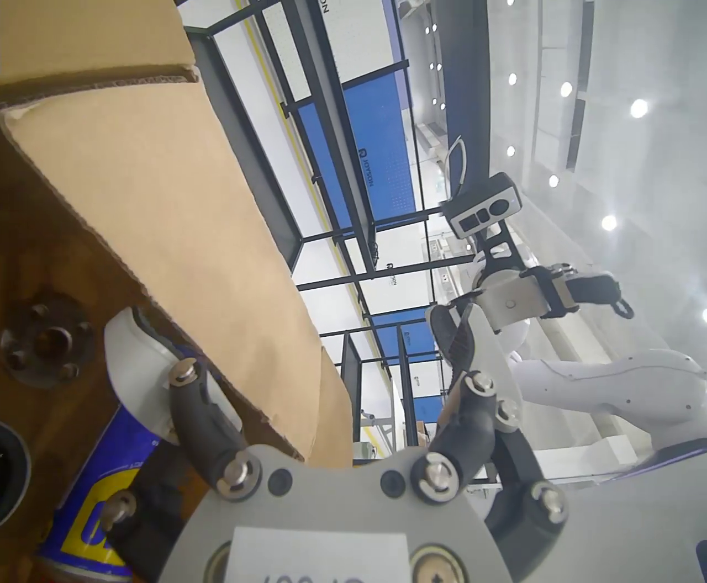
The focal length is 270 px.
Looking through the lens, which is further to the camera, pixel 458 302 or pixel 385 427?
pixel 385 427

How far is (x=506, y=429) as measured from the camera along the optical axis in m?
0.08

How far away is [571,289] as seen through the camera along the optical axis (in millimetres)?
199

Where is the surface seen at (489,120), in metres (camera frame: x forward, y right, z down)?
(0.567, 0.339, -0.394)

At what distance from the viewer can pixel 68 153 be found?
0.07m

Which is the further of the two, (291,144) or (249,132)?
(291,144)

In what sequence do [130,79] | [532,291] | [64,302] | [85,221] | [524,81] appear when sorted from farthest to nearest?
[524,81] → [532,291] → [64,302] → [130,79] → [85,221]

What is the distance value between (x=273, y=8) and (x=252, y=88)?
25.49 inches

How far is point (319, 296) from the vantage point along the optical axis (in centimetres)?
256.1

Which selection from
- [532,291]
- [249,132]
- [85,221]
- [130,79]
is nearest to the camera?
[85,221]

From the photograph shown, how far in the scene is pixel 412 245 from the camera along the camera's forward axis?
3.22 m

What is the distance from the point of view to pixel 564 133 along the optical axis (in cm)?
380.0

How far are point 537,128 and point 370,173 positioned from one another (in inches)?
149.32

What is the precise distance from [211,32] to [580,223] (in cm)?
543.8

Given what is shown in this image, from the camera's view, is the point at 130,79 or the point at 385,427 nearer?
the point at 130,79

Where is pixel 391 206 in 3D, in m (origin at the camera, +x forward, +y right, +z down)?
(2.961, 0.602, -1.007)

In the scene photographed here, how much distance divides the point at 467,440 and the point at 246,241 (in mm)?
151

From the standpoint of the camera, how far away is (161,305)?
0.09m

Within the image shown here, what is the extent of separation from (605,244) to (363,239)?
4.92m

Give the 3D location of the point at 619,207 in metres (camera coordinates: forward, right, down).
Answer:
(3.359, 3.890, -1.230)

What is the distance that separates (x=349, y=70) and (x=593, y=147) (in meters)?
3.79

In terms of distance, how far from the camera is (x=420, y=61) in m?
2.96

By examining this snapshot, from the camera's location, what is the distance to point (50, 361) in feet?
0.54
